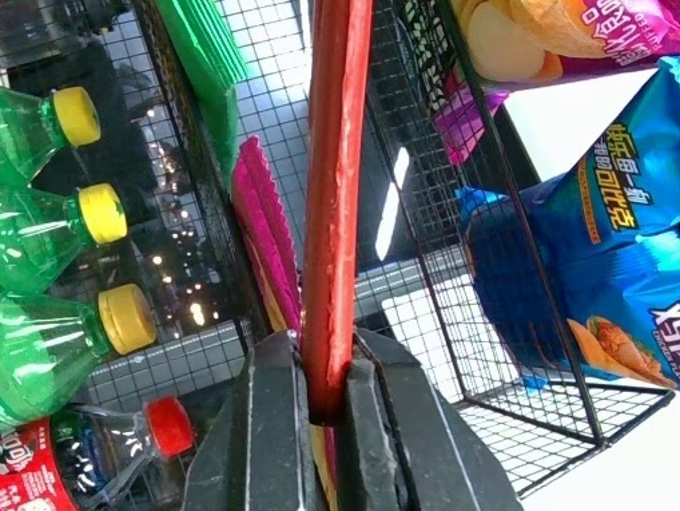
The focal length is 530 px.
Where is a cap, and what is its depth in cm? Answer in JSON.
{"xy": [102, 210], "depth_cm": 26.6}
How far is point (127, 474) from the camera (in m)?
0.262
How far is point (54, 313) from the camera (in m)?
0.241
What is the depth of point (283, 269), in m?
0.154
